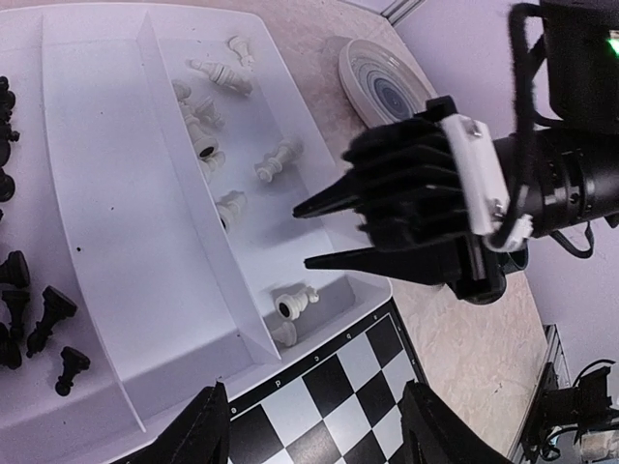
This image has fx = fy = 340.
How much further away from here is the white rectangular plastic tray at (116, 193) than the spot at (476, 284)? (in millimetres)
24 millimetres
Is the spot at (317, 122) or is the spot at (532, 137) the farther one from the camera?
The spot at (317, 122)
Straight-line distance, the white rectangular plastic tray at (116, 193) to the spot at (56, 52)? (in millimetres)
125 millimetres
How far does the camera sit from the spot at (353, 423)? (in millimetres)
202 millimetres
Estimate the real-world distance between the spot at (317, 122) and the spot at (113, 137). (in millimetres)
188 millimetres
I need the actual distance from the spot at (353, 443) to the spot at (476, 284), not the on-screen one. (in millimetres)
133 millimetres
